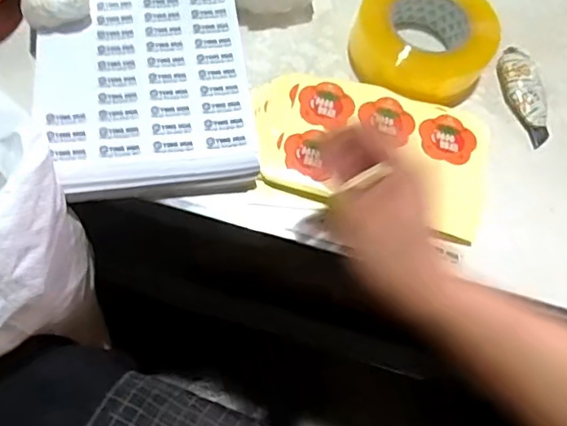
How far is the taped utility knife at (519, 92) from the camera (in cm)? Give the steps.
Opposite edges: (507, 47), (540, 147)
Real size parallel to the image plane ~ 10.7 cm
Size in the image = sqrt((540 - 507)**2 + (147 - 47)**2) = 105 px
Focal length ~ 550 px
Distance = focal length * real size / size in the image = 550 * 10.7 / 105 = 56.0 cm
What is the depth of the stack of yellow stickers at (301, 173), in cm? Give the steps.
Opposite edges: (254, 118), (487, 185)
Real size parallel to the image plane ~ 23.5 cm
Size in the image = sqrt((487 - 254)**2 + (185 - 118)**2) = 242 px
Distance = focal length * real size / size in the image = 550 * 23.5 / 242 = 53.4 cm
